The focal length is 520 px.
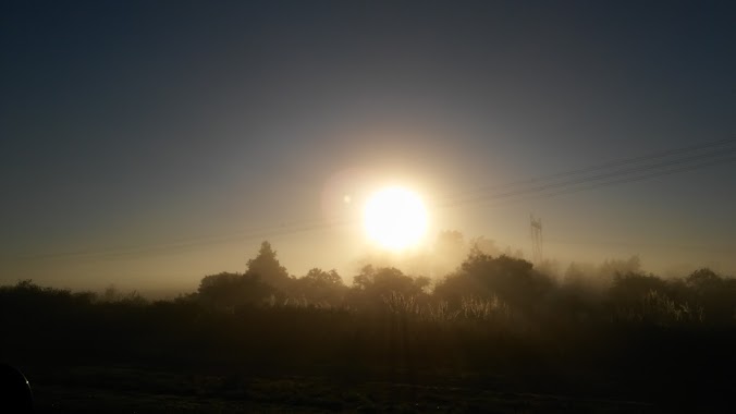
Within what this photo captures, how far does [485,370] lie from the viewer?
20.5 m

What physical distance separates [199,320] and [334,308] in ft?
26.5

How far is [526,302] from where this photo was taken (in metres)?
63.5

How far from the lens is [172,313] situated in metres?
32.8

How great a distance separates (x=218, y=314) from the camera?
31859 mm

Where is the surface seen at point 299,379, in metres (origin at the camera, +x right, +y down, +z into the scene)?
(-2.48, 6.29, 18.84)

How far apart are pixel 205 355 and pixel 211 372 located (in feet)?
14.9

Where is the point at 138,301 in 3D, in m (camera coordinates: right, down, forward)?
(-17.61, 7.24, 39.75)

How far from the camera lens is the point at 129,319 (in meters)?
33.0

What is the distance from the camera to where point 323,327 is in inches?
1096

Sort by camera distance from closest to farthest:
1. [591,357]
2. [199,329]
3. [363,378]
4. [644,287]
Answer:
[363,378] < [591,357] < [199,329] < [644,287]

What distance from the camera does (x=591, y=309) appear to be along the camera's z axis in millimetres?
44656

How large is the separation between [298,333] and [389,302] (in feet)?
24.0

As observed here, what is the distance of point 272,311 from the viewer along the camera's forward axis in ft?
101

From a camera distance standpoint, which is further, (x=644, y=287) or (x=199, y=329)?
(x=644, y=287)

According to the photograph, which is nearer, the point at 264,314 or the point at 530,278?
the point at 264,314

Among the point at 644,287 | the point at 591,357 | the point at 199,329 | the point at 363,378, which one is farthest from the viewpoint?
the point at 644,287

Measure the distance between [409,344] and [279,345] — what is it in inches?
272

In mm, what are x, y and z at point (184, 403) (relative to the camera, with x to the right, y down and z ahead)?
(-5095, 5458, 14367)

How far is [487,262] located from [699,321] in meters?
42.9

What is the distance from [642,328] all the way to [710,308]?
101ft

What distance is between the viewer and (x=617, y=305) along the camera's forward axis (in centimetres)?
4175

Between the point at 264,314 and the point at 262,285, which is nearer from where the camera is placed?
the point at 264,314
